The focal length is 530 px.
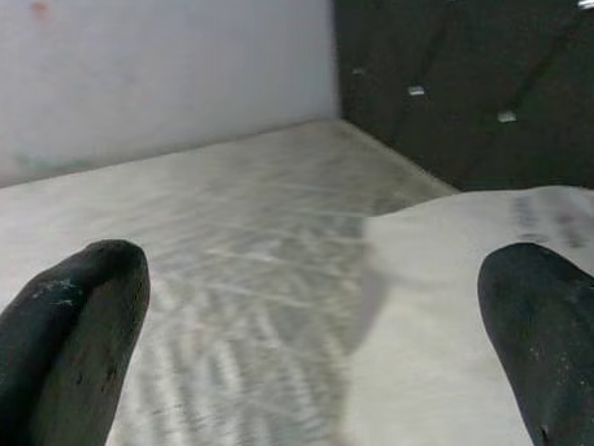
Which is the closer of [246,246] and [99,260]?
[99,260]

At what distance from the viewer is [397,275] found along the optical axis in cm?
57.6

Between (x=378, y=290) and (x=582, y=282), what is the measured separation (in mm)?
500

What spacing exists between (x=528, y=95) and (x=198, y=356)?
1.973 feet

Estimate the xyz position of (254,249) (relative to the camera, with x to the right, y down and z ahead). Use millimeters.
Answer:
(-75, 46, 915)

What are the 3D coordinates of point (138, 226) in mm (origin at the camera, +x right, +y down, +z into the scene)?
(-312, 9, 1032)

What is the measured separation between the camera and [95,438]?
0.257 ft

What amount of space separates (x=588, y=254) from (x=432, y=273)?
14.8cm

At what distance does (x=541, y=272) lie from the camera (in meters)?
0.087

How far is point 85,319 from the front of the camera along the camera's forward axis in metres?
0.072

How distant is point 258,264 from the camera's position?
872mm

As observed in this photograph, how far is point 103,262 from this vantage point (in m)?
0.086

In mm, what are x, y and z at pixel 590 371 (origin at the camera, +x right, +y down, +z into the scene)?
(39, 20, 70)

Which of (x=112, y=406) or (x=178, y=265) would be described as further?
(x=178, y=265)

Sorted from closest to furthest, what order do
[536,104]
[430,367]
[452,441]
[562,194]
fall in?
[452,441] < [430,367] < [562,194] < [536,104]

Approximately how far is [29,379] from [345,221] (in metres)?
0.914

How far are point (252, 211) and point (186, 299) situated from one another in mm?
286

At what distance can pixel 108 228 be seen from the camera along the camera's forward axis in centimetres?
103.9

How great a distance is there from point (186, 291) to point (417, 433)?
1.669 ft

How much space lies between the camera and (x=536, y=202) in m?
0.633

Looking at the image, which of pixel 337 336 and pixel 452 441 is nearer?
pixel 452 441

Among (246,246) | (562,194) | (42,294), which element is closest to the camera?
(42,294)

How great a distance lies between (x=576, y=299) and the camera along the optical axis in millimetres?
76
